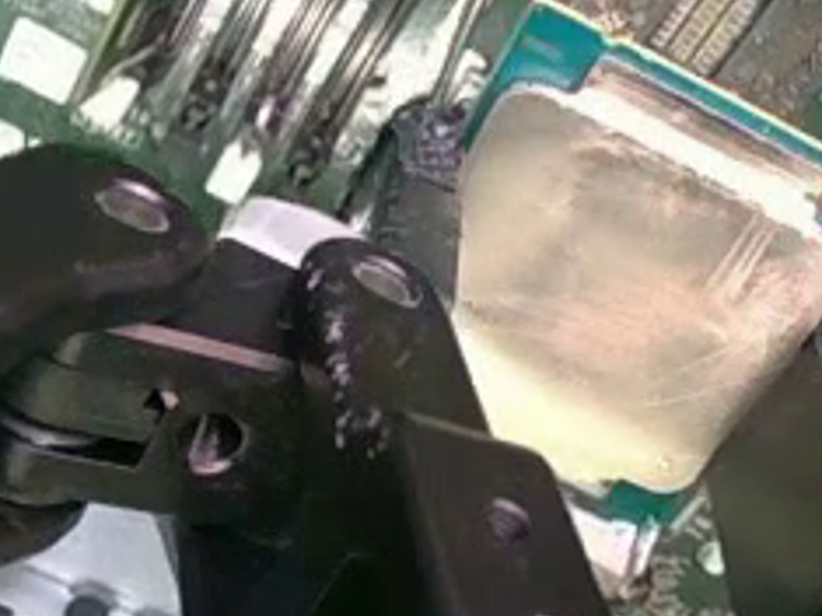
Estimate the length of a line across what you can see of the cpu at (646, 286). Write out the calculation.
Actual span ≈ 4.0 cm
Endpoints: (459, 183), (780, 361)
Span in the image = √((780 − 459)² + (361 − 183)²) = 367 px
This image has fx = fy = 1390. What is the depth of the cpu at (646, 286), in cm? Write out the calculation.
Distance = focal length × actual span / span in the image = 1390 × 4.0 / 367 = 15.1 cm
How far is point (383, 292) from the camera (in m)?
0.112
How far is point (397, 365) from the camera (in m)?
0.102
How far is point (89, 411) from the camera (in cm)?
10.1
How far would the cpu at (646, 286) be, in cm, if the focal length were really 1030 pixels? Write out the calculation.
Distance = focal length × actual span / span in the image = 1030 × 4.0 / 367 = 11.2 cm
